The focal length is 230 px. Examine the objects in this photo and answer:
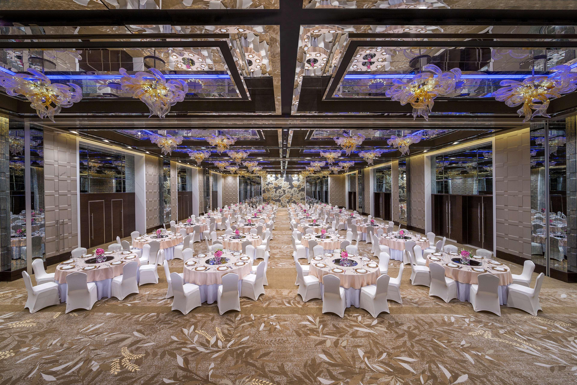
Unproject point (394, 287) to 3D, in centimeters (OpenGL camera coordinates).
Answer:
(238, -212, -526)

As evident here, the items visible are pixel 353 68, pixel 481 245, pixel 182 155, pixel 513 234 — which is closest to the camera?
pixel 353 68

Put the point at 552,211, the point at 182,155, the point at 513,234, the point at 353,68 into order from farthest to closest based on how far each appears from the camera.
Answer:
the point at 182,155, the point at 513,234, the point at 552,211, the point at 353,68

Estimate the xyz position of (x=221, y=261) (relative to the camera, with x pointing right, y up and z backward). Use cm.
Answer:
(-165, -171, -575)

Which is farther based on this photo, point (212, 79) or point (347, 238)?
point (347, 238)

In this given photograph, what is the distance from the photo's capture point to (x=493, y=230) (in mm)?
9055

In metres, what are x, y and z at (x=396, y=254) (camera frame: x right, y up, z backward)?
(4.02, -2.30, -8.66)

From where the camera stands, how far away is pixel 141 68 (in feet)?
16.1

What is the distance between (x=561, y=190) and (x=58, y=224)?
626 inches

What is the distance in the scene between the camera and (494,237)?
29.5 ft

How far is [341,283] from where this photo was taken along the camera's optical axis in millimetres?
5082

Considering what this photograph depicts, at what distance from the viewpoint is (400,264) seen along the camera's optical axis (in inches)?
325

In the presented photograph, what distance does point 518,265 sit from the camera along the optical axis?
783 cm

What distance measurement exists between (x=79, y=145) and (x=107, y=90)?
542 cm

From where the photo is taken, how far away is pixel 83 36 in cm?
341

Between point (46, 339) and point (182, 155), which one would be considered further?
point (182, 155)

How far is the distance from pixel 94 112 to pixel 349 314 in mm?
8052

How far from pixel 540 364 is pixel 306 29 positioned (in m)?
5.89

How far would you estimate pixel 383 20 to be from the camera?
2.86 metres

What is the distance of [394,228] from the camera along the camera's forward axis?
13.8 meters

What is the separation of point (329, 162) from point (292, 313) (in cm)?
1105

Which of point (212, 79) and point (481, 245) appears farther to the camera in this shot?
point (481, 245)

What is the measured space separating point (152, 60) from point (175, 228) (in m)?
8.50
